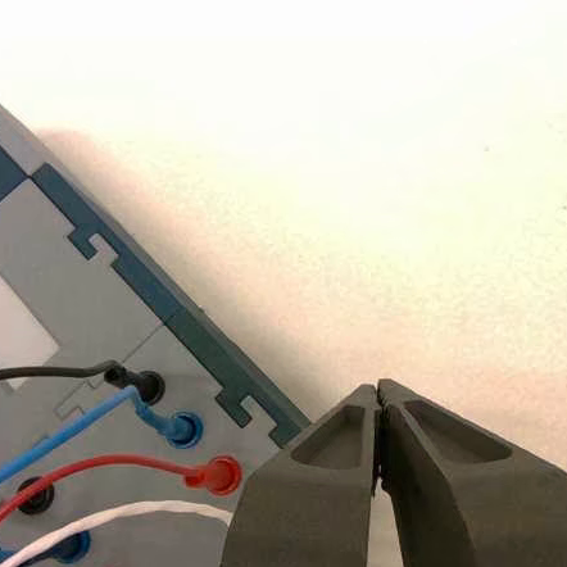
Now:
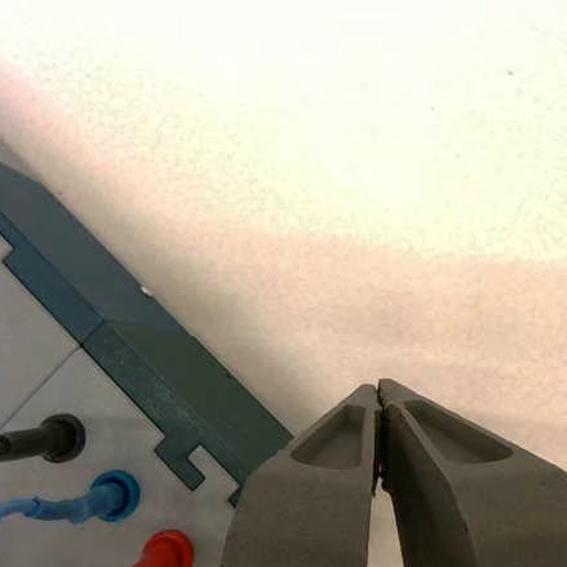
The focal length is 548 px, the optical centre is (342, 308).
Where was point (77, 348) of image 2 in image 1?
[162, 325]
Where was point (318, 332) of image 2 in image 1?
[335, 345]
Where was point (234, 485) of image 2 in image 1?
[274, 424]
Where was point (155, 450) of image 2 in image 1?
[216, 398]
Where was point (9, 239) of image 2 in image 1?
[117, 250]
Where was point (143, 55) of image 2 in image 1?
[203, 134]
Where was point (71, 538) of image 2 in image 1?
[149, 463]
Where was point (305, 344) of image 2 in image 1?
[324, 354]
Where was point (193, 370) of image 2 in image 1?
[239, 355]
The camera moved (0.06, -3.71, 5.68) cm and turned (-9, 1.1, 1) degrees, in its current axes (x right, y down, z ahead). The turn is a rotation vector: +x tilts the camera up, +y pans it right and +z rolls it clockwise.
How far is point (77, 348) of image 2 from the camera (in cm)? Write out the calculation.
In image 1: (162, 325)
Lens distortion: small
With the camera's turn undone = (162, 325) rotated by (9, -1.1, -1) degrees = (148, 242)
Parallax in y = 242 - 348 = -106 px
Pixels from centre = 242 - 308 = -66 px
Depth = (focal length * move down - pixels from centre * move ahead) / parallax = (548 * (-3.71) - (-66) * 5.68) / (-106) = (-2033.08 - (-374.88)) / (-106) = -1658.2 / (-106) = 15.6 cm
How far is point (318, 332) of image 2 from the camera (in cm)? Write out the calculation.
In image 1: (335, 345)
Lens distortion: small
With the camera's turn undone = (335, 345) rotated by (9, -1.1, -1) degrees = (324, 259)
Parallax in y = 259 - 332 = -73 px
Pixels from centre = 259 - 308 = -49 px
Depth = (focal length * move down - pixels from centre * move ahead) / parallax = (548 * (-3.71) - (-49) * 5.68) / (-73) = (-2033.08 - (-278.32)) / (-73) = -1754.76 / (-73) = 24.0 cm
